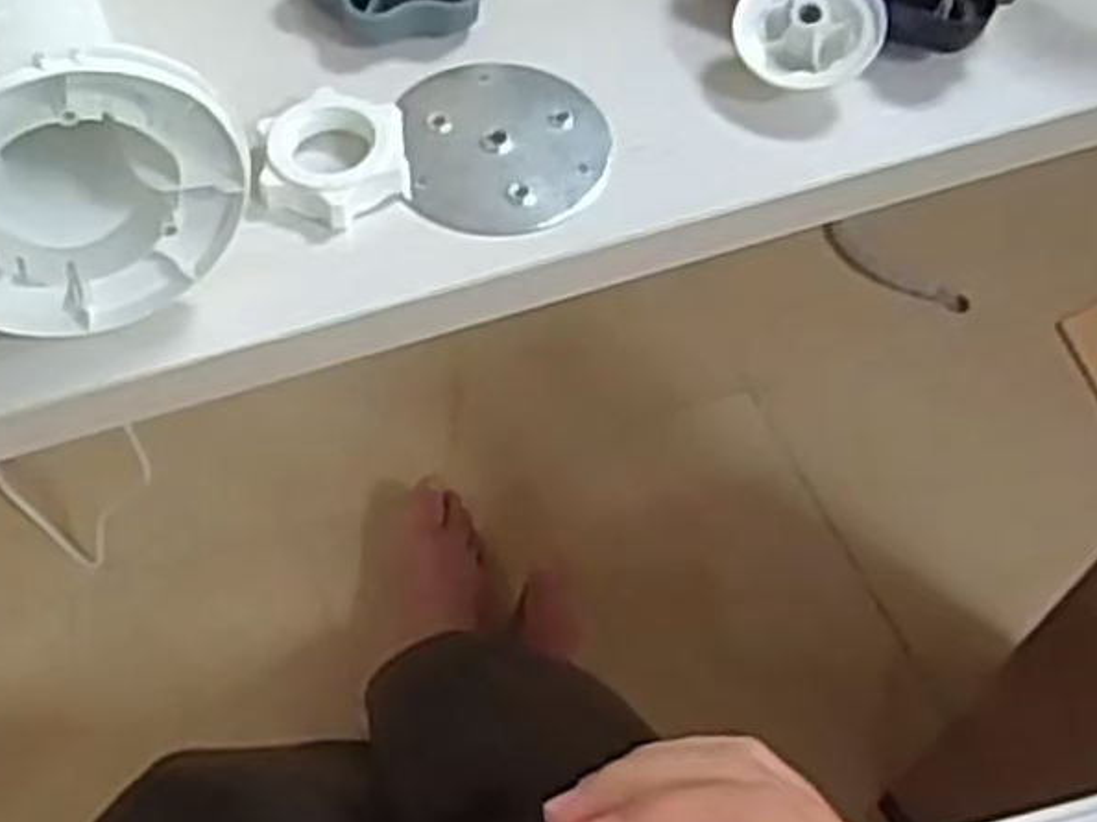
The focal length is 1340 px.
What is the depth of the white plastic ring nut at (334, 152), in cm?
47.8
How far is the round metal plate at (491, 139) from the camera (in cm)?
48.5
